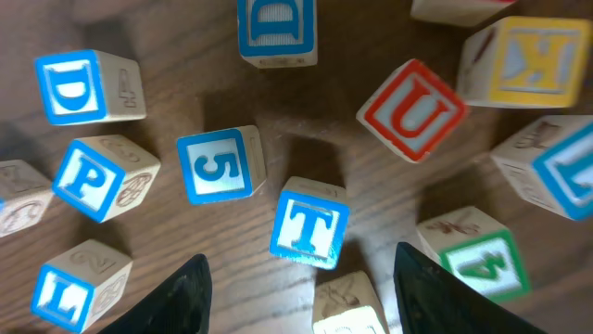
To center the gripper's aim on the wooden cube seen at (107, 172), which vertical direction in the camera picture?
A. down B. up
B
How far sideways must you move the gripper to be aligned with the wooden cube seen at (107, 172)?
A. 8.4 cm left B. 8.4 cm right
A
From the fingertips, how far forward (along the gripper axis) is the wooden cube seen at (107, 172)?
A. 4.9 cm B. 9.9 cm
A
